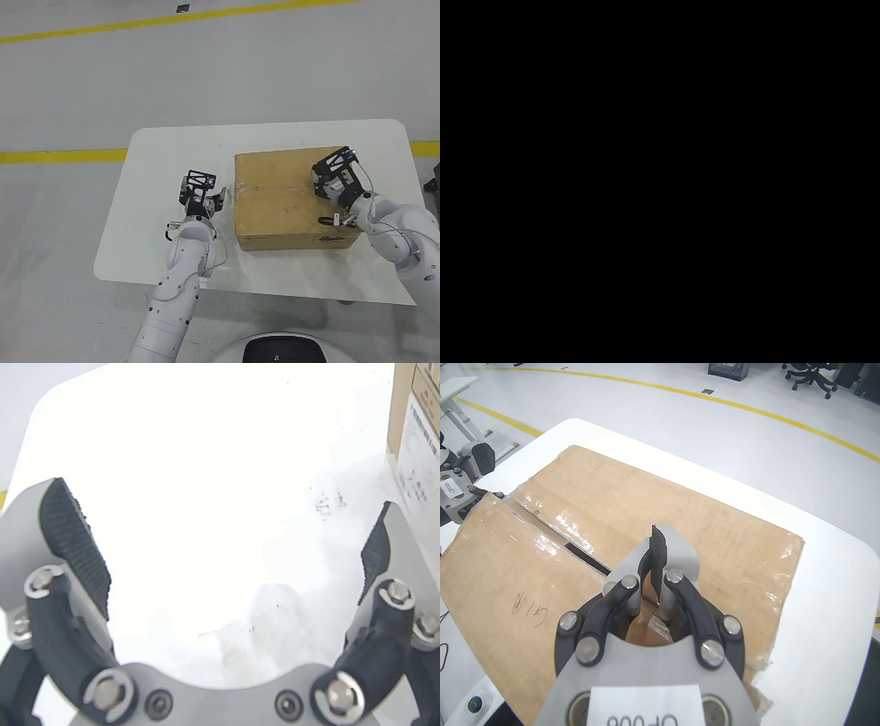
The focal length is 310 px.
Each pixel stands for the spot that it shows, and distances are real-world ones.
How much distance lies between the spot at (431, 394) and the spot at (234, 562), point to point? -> 7.2 in.
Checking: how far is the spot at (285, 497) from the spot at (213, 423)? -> 4.6 in.
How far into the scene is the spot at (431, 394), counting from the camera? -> 4.4 in.
